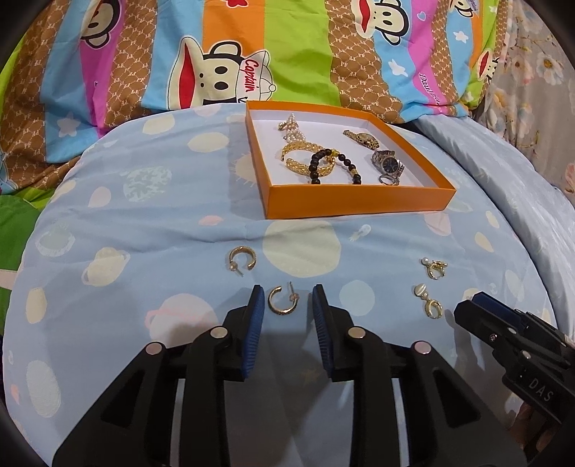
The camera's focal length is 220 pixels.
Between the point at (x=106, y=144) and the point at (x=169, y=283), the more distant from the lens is the point at (x=106, y=144).
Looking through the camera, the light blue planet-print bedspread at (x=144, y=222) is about 15 centimetres away.
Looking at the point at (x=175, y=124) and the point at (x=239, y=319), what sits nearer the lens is the point at (x=239, y=319).
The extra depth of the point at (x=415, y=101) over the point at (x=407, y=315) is 27 centimetres.
